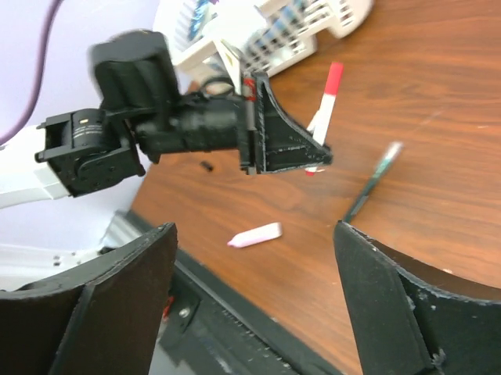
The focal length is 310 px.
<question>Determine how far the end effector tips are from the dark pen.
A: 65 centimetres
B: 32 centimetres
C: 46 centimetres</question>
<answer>B</answer>
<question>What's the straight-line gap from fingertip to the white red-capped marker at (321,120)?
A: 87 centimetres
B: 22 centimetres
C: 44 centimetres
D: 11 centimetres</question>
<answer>B</answer>
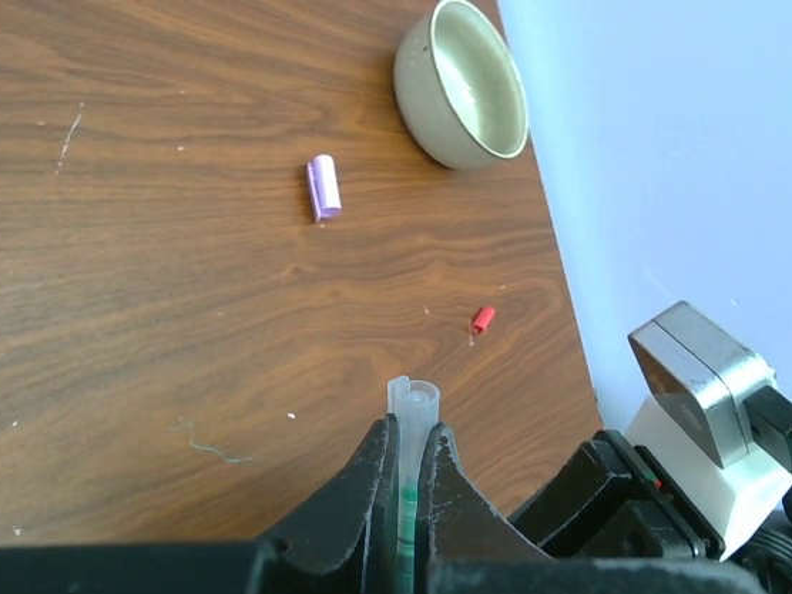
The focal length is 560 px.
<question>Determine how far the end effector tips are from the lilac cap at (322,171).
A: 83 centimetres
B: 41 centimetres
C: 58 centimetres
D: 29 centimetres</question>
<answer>D</answer>
